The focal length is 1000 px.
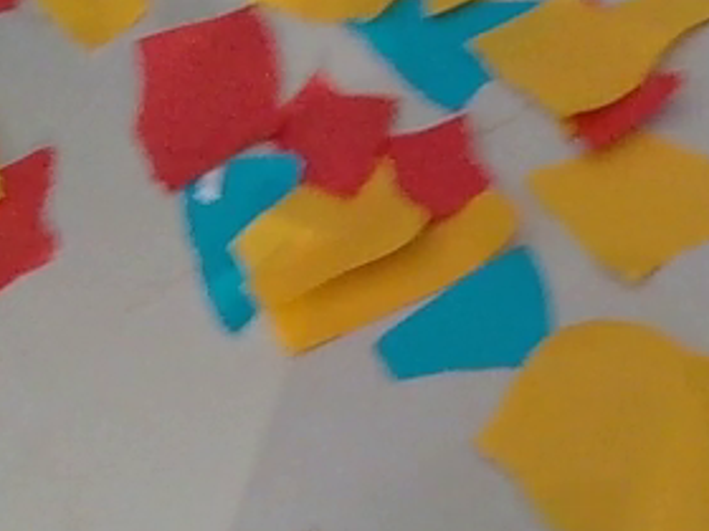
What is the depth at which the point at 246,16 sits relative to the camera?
35.2 cm

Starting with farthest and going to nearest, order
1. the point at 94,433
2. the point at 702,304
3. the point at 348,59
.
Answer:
the point at 348,59, the point at 94,433, the point at 702,304

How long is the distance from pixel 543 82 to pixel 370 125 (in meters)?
0.053

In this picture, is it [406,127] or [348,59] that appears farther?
[348,59]

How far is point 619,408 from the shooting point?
249mm

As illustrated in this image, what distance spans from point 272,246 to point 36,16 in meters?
0.150

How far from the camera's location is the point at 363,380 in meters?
0.271

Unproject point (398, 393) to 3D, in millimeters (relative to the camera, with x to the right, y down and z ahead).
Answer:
(12, 35, 267)

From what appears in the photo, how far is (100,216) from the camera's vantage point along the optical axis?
1.065 feet

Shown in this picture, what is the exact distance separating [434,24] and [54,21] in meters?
0.144

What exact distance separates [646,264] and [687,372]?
0.033 meters

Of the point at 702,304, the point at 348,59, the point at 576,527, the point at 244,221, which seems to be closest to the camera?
the point at 576,527

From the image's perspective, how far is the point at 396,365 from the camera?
27.1 cm

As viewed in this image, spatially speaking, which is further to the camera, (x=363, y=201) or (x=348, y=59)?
(x=348, y=59)

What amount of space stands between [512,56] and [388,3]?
49 mm

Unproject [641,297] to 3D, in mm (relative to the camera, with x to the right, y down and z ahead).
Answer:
(76, 9, 264)

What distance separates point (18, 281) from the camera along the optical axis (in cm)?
32.0

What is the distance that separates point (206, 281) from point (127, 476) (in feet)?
0.207

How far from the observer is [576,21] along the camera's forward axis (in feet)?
1.028

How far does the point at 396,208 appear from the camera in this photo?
29.5 cm

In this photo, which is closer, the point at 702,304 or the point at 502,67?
the point at 702,304

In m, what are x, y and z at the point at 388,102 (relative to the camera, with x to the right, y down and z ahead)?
(0.011, -0.050, 0.317)

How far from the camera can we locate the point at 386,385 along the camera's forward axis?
0.881ft
